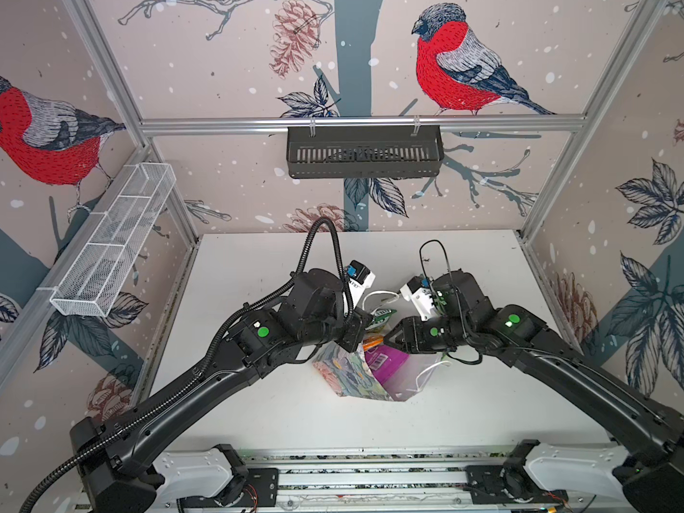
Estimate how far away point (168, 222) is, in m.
1.157
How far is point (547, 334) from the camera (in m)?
0.509
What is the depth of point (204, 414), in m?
0.452
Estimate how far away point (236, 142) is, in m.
1.019
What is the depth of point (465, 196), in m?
1.169
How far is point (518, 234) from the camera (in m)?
1.259
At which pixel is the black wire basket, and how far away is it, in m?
(321, 155), 0.952 m
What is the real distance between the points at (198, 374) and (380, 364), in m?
0.446
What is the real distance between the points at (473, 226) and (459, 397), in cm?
62.5
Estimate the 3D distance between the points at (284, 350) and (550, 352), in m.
0.367
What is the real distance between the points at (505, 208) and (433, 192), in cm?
26.7
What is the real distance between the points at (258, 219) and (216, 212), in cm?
14.2
